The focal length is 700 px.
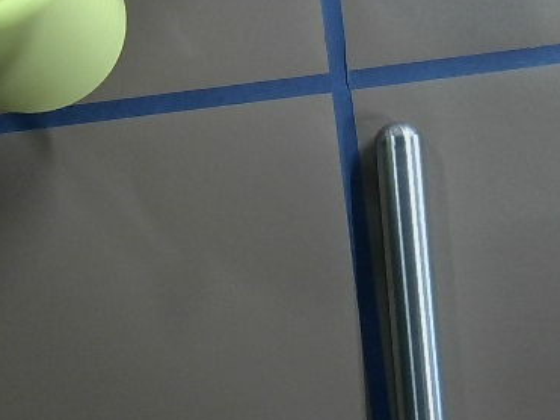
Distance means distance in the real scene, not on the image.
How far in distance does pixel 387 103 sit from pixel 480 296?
0.109 meters

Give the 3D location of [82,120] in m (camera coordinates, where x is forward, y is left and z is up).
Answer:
(0.354, 0.100, 0.045)

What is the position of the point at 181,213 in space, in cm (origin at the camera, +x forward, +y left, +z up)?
(35.6, 5.0, -0.2)

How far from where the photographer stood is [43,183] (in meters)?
0.356

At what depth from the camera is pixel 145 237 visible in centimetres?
35.7

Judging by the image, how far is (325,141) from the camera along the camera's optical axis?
1.159 feet

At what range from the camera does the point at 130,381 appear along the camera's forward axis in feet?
1.183

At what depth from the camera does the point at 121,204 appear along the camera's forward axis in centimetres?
35.6

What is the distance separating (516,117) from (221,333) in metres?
0.185

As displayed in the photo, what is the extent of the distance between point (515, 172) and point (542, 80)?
48mm

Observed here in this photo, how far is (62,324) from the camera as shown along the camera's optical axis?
14.15 inches

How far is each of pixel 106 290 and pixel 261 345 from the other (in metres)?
0.084

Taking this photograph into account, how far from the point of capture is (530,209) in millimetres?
354

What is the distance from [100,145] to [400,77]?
0.510 ft

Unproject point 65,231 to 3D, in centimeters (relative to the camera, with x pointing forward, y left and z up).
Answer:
(35.7, 10.8, -1.1)

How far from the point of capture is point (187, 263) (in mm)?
357

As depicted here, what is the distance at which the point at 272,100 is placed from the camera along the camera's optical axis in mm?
352

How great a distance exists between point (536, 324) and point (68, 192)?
246mm
